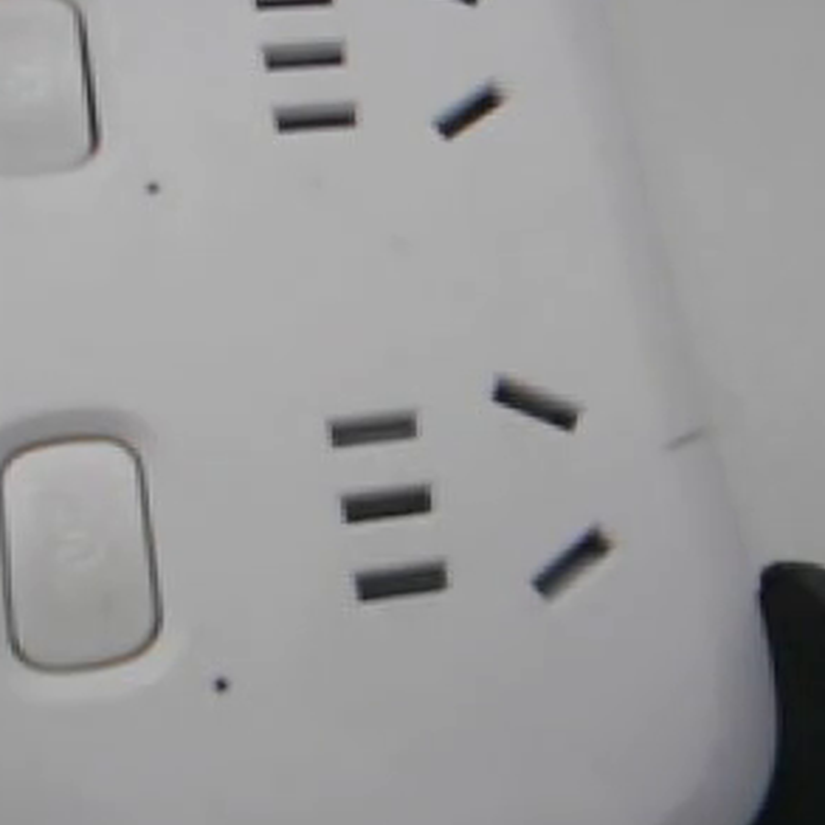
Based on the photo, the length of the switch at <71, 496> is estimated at 16 millimetres.
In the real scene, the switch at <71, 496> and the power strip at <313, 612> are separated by 19 millimetres, point to point.
